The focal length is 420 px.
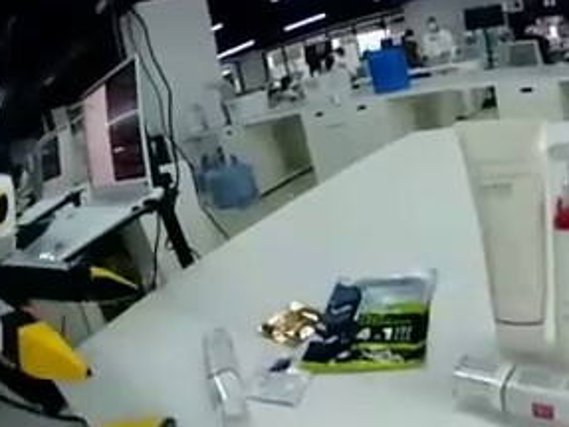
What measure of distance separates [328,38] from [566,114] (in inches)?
162.47

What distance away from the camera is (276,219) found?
2.665 feet

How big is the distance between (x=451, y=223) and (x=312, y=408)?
346mm

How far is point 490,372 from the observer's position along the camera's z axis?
24.0cm

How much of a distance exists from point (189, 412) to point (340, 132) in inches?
111.27

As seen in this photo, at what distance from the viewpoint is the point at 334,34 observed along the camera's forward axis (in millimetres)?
5531

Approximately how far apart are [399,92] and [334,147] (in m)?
0.653

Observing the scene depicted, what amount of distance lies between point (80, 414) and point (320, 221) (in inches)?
19.51

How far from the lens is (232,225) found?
3.509 m

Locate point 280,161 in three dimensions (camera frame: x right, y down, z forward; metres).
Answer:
(-0.050, -0.518, 4.222)

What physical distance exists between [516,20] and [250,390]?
5.385 meters

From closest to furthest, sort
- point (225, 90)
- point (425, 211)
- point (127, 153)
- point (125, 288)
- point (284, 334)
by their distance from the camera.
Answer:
1. point (125, 288)
2. point (284, 334)
3. point (425, 211)
4. point (127, 153)
5. point (225, 90)

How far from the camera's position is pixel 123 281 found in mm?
356

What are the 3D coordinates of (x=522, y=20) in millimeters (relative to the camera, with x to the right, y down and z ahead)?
(2710, -2446, 4082)

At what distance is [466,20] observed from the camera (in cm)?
482.8

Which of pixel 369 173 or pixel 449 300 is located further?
pixel 369 173

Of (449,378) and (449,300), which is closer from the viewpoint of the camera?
(449,378)

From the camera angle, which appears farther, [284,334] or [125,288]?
[284,334]

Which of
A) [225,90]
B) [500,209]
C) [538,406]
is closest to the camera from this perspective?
[538,406]

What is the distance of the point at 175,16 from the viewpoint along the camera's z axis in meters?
4.518

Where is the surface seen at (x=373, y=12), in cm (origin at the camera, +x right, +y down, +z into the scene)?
(110.7, -289.5, 541.5)

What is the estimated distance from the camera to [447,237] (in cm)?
51.2

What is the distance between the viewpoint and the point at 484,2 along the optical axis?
482.3cm
